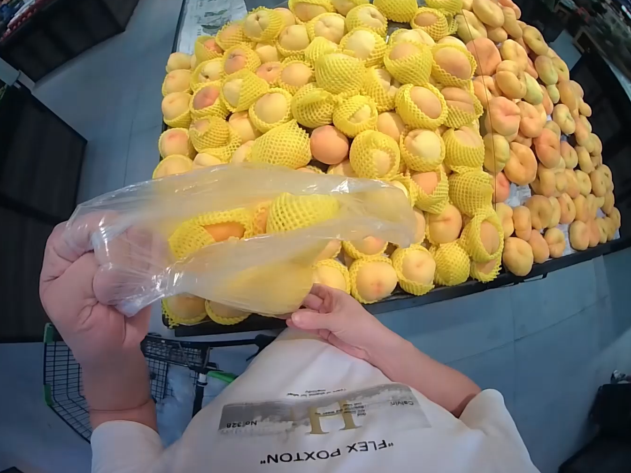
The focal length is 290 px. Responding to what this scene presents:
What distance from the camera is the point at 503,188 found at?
0.570 metres

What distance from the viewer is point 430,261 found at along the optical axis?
1.736 ft

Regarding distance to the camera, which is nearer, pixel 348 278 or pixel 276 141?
pixel 276 141

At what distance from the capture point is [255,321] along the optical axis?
2.229ft

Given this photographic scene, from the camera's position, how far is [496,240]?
482mm

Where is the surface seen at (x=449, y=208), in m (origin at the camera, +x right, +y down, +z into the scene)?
(0.260, -0.058, 0.515)

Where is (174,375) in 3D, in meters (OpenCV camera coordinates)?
(-0.533, 0.535, 0.927)

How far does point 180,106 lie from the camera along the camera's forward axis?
59.7 cm

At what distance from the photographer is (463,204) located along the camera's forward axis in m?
0.505

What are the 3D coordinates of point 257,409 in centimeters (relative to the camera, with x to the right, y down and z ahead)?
(-5.2, 16.6, 23.8)

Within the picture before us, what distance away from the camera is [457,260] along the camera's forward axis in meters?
0.508

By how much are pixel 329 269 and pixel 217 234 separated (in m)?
0.224

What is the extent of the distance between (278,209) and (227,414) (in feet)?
0.766

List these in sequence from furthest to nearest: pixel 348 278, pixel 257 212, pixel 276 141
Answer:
pixel 348 278
pixel 276 141
pixel 257 212

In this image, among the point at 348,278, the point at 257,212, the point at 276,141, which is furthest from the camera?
the point at 348,278

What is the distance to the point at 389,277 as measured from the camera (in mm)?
515

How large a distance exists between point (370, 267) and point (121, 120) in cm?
194.5

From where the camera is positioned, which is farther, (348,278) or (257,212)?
(348,278)

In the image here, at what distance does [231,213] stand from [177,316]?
26.0 cm

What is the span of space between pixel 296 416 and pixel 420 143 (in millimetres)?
446

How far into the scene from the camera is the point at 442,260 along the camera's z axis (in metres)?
0.522

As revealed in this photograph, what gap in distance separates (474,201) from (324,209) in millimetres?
326
